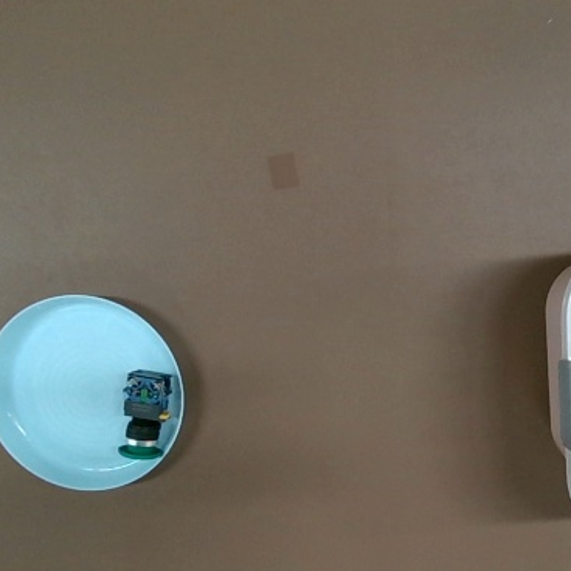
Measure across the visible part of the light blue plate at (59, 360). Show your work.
Actual size ≈ 18.2 cm
Edge pixels: (83, 297), (83, 489)
Size in the image = 489 - 297 = 192 px
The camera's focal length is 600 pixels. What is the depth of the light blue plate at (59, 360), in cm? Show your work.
Distance from the camera = focal length × actual size / size in the image = 600 × 18.2 / 192 = 56.9 cm
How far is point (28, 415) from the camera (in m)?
0.568
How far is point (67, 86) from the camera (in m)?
0.521
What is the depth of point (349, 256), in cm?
54.9
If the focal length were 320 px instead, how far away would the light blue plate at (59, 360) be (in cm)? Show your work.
Distance from the camera = focal length × actual size / size in the image = 320 × 18.2 / 192 = 30.3 cm
